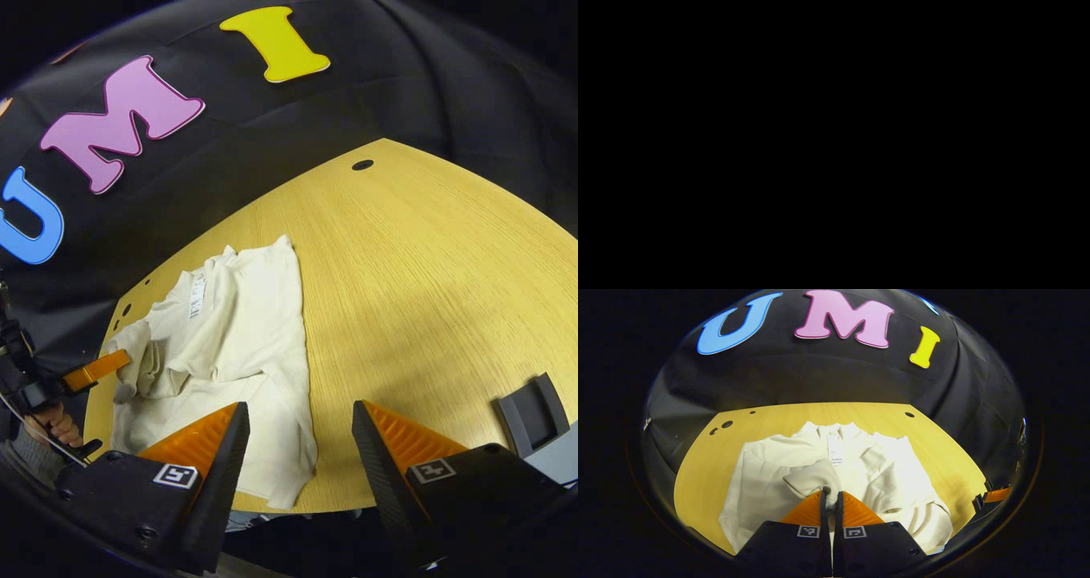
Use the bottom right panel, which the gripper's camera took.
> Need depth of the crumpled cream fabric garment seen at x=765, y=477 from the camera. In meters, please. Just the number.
0.225
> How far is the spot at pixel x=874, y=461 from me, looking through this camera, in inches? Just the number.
10.9
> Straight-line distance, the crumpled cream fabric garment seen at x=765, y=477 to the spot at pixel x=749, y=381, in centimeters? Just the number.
45.0
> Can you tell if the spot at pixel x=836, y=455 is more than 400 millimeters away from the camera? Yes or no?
no
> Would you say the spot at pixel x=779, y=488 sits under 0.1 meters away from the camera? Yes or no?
no
